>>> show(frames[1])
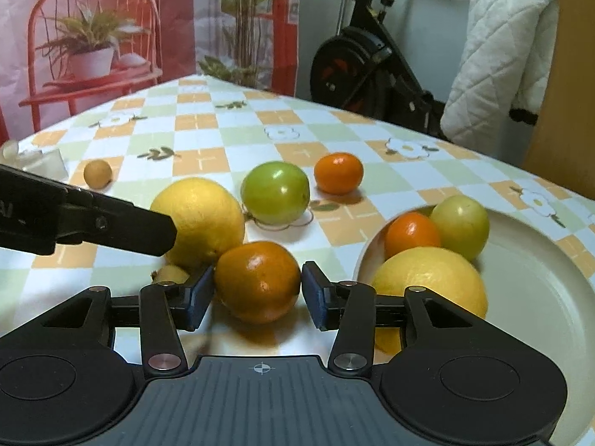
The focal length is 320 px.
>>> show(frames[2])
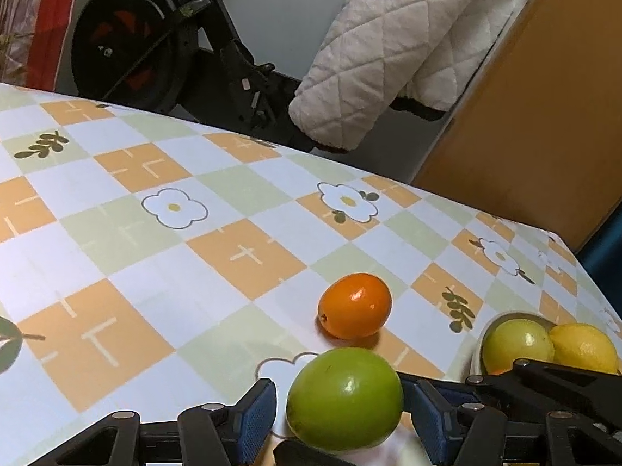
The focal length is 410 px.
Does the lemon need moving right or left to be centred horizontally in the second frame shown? left
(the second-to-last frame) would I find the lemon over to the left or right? left
